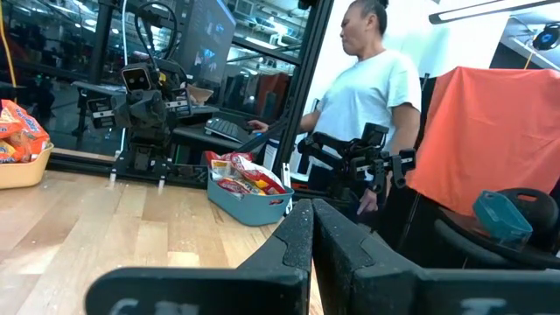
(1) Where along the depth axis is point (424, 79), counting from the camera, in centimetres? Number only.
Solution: 285.9
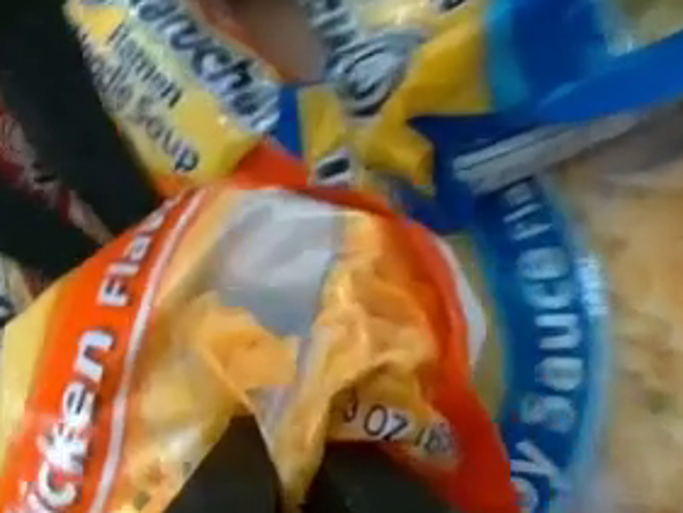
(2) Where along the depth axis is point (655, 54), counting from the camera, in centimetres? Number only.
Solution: 13.9
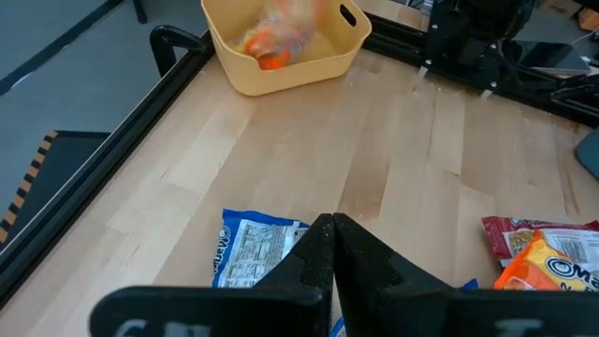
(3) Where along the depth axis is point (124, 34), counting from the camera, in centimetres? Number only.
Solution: 165.4
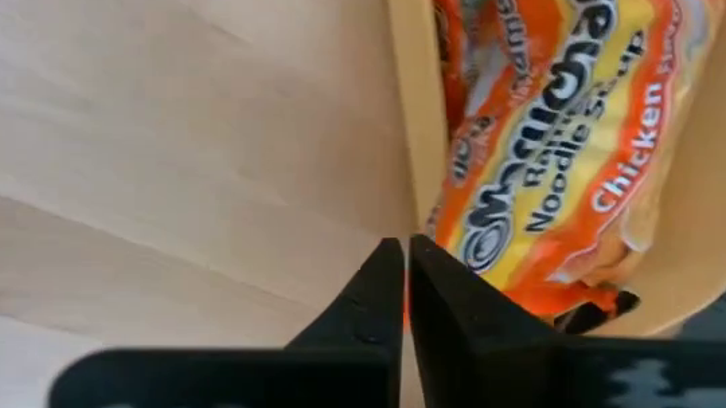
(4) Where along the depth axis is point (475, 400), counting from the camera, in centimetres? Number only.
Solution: 6.2
